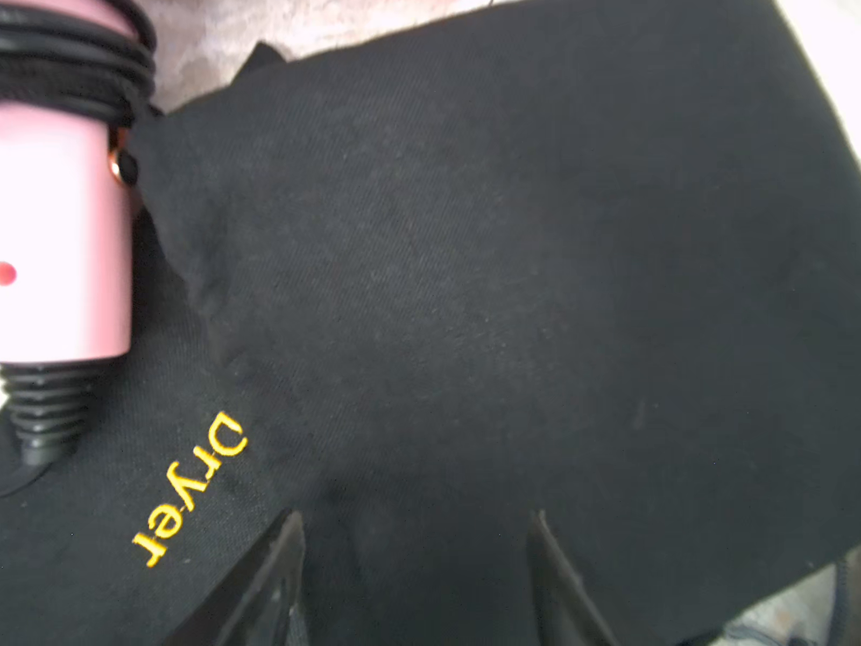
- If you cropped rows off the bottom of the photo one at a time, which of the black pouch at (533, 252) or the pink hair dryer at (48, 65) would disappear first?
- The black pouch
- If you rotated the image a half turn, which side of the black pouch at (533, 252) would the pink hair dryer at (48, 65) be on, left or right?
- Right
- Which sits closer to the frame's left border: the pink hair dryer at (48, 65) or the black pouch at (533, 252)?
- The pink hair dryer
